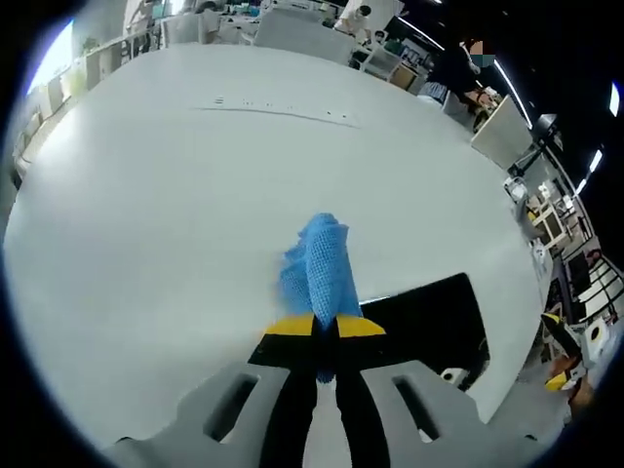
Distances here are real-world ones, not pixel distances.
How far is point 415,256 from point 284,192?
17.2 cm

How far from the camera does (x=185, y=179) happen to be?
0.182m

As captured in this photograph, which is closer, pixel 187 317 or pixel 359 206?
pixel 187 317

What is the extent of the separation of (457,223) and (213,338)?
39.4 cm

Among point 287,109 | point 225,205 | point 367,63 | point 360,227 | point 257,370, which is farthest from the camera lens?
point 367,63

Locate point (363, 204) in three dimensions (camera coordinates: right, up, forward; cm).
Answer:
(5.2, 3.3, 24.6)

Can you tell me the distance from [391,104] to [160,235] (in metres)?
0.694

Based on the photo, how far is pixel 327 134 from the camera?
0.309 metres

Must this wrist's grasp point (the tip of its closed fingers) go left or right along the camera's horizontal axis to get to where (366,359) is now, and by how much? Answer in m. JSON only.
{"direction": "right", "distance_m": 0.020}

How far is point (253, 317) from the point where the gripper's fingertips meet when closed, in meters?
0.054

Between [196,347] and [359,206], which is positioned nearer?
[196,347]

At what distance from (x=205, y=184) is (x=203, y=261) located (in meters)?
0.085

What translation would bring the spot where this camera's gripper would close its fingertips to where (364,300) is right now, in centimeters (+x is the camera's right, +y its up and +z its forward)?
(4.3, -1.3, 5.4)

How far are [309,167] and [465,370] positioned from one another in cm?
33.5

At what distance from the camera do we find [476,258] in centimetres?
29.0

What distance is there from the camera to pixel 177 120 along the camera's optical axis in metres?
0.226

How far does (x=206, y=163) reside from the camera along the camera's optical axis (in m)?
0.202

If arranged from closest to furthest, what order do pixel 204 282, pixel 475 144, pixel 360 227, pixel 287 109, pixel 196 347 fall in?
pixel 196 347 → pixel 204 282 → pixel 360 227 → pixel 287 109 → pixel 475 144

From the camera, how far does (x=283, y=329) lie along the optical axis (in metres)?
0.090

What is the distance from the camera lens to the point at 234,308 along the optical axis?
14.1 cm

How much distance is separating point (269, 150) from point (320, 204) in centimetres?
9.9

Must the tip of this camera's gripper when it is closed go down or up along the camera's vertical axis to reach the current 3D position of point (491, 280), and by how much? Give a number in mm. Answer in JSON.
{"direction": "down", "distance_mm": 42}

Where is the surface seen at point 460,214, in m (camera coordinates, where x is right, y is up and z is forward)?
(0.281, 0.034, 0.344)

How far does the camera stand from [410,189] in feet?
1.010

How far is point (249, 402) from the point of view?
4.4cm

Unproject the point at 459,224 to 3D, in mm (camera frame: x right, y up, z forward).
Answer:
(258, 12, 319)

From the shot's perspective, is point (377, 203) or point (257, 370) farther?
point (377, 203)
